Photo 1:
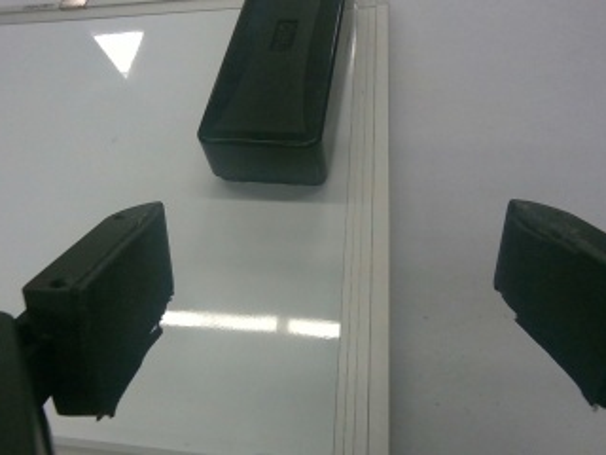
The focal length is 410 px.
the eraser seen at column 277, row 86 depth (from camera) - 169mm
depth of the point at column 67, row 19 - 266mm
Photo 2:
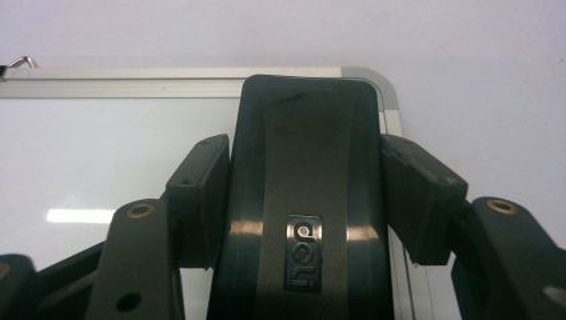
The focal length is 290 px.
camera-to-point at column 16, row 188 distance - 127mm
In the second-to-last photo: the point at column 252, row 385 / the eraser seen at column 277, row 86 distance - 116mm
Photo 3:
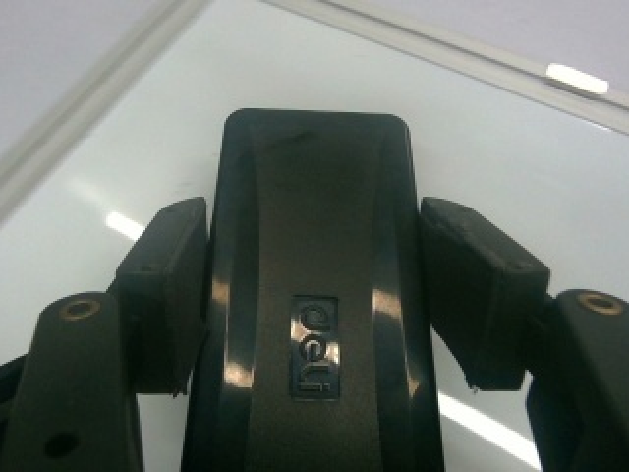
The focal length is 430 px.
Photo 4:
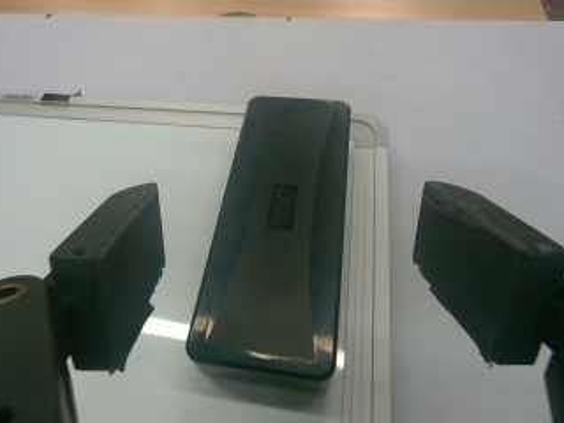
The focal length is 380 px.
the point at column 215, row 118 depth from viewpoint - 224mm
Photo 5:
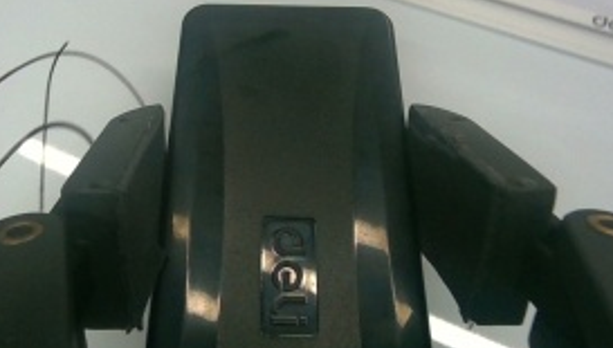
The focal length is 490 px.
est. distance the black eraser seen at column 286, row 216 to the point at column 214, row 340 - 23mm
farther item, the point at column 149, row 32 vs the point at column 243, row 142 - the point at column 149, row 32
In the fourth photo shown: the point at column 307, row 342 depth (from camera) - 127mm
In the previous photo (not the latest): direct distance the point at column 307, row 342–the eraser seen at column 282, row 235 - 41mm
